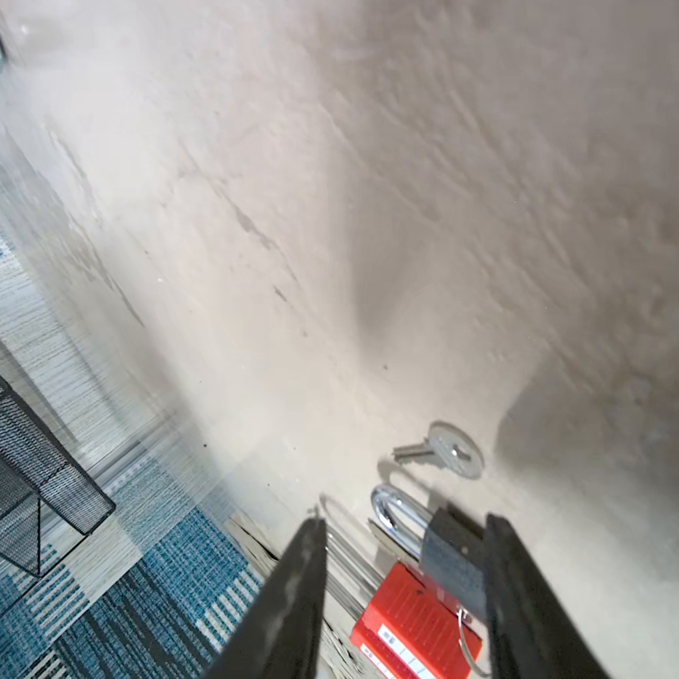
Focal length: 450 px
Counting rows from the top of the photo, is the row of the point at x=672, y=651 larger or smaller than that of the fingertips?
larger
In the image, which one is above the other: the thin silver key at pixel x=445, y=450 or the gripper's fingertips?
the thin silver key at pixel x=445, y=450
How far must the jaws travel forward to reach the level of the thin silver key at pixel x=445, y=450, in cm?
2.7 cm
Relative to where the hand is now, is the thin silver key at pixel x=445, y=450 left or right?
right
